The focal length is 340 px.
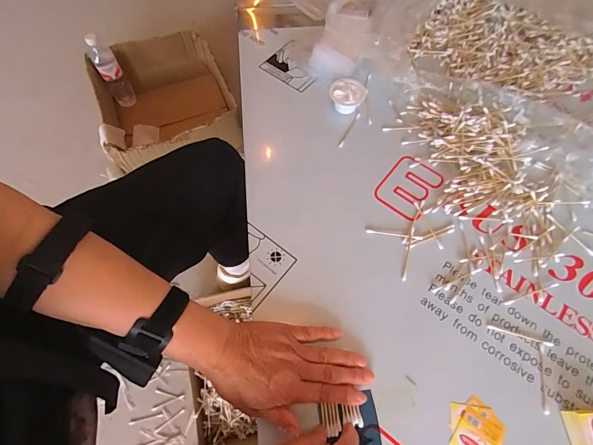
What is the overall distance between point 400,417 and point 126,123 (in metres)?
1.149

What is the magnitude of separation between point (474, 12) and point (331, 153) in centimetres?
39.4

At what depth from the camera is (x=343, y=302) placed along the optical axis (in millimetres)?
396

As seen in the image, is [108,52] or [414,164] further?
[108,52]

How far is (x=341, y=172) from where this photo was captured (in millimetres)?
476

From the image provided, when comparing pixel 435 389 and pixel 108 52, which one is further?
pixel 108 52

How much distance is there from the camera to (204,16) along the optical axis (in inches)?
55.42

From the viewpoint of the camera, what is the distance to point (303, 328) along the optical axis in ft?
1.228

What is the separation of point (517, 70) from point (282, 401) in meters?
0.597

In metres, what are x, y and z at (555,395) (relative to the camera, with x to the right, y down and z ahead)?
(0.278, 0.185, 0.358)

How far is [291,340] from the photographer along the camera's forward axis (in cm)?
36.0

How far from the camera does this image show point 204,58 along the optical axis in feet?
3.564

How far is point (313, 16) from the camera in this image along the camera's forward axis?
60.0 cm

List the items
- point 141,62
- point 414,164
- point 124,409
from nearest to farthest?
point 414,164 → point 124,409 → point 141,62

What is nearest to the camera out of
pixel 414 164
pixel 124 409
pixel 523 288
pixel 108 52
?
pixel 523 288

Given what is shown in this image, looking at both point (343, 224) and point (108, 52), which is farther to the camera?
point (108, 52)

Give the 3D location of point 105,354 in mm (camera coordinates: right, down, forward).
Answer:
(-182, 126, 322)

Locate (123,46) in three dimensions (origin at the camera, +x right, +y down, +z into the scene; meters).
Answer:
(-0.527, -0.535, 1.025)

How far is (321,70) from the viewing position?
0.534 metres

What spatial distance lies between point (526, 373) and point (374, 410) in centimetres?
17.5

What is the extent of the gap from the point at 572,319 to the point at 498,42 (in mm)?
446

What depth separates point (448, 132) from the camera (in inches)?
18.60

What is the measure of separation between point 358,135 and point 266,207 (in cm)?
17.8
